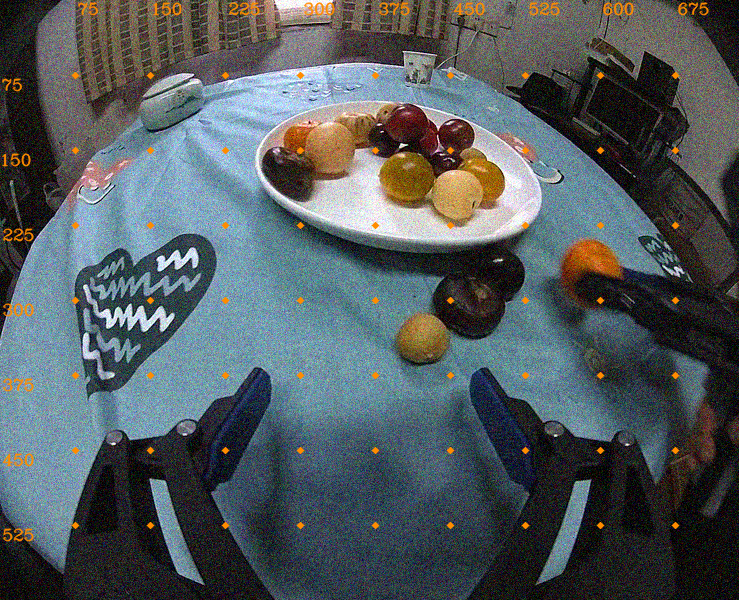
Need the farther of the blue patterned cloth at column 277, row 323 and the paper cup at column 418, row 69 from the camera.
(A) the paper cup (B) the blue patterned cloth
A
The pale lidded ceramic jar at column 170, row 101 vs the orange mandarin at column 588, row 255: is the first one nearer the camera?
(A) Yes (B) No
B
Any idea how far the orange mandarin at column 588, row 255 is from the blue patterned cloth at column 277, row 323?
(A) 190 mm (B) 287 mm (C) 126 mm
A
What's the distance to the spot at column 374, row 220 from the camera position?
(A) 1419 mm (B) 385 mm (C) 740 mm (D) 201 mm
D
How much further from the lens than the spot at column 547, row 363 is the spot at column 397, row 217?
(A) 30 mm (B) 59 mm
B
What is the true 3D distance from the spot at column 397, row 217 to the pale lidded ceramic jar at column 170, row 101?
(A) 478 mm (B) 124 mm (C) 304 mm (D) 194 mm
A
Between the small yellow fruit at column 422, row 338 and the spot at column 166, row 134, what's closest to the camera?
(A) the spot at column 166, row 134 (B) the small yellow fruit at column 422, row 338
B
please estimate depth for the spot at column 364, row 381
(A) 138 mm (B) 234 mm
A
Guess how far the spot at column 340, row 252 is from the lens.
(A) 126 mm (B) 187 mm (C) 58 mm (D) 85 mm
B
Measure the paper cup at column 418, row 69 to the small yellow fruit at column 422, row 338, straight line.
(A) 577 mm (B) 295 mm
A
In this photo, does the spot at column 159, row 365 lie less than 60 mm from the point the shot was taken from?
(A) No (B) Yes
A
